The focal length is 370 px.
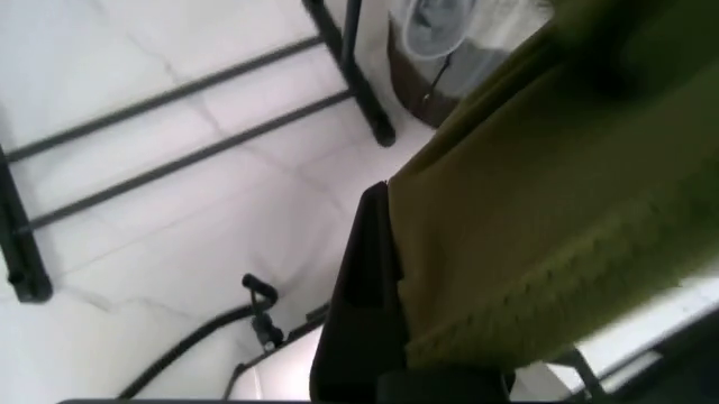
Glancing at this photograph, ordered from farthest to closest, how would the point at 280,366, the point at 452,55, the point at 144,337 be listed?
the point at 144,337 > the point at 452,55 > the point at 280,366

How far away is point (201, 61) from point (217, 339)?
22.71 inches

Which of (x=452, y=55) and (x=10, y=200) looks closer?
(x=452, y=55)

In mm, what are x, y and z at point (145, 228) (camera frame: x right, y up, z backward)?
(-418, -51, -695)

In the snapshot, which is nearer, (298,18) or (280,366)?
(280,366)

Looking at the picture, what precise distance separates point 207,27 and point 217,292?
0.57 meters

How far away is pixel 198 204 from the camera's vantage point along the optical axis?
2.345 feet

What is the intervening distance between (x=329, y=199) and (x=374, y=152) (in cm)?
14.0

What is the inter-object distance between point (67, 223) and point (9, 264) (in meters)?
0.10

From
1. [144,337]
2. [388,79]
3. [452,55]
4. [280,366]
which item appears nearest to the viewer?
[280,366]

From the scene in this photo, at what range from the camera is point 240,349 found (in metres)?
0.67

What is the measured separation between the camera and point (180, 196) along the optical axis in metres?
0.71

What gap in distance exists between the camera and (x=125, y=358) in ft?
2.12

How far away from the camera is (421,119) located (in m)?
0.79

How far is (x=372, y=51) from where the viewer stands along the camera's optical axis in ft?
2.67

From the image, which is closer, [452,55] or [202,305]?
[452,55]

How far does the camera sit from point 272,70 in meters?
0.78

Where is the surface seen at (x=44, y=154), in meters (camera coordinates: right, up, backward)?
(-0.626, 0.095, -0.703)

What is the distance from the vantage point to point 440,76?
23.23 inches

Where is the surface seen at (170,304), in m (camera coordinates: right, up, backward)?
(-0.358, -0.192, -0.672)

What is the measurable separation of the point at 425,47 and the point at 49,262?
2.495 ft

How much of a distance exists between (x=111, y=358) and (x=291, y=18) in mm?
779

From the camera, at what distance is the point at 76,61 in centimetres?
75.1
